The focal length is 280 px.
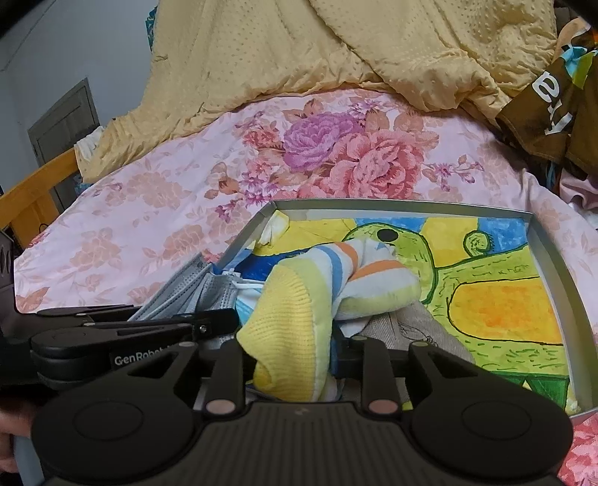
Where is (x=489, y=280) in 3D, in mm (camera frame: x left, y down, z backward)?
(-184, 21, -229)

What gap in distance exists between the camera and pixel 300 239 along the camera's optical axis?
13.34 inches

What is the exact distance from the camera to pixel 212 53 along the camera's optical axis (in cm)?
54.5

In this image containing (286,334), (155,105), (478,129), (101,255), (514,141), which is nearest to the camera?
(286,334)

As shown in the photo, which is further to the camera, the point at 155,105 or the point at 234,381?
the point at 155,105

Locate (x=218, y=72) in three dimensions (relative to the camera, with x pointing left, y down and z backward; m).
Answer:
(0.190, -0.421, -0.501)

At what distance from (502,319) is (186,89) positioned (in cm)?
81.5

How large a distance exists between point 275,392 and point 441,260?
9.34 inches

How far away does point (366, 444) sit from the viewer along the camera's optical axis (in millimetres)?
45

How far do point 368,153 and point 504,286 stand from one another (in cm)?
27.3

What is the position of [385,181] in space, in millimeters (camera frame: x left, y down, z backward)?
(-115, -109, -367)

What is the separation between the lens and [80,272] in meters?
0.25

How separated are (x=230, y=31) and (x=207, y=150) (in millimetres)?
356

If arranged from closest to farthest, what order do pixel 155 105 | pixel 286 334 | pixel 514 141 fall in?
pixel 286 334, pixel 514 141, pixel 155 105

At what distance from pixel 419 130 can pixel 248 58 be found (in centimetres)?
41.0

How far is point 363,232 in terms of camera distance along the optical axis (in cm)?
32.3

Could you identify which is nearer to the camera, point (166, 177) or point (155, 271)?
point (155, 271)

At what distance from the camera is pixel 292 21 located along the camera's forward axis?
0.47 m

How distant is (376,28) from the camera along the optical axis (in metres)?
0.43

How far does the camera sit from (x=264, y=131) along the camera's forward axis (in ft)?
1.43

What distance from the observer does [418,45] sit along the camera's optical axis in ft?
1.34

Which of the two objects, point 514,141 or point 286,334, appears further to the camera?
point 514,141

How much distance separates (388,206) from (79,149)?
0.66 metres
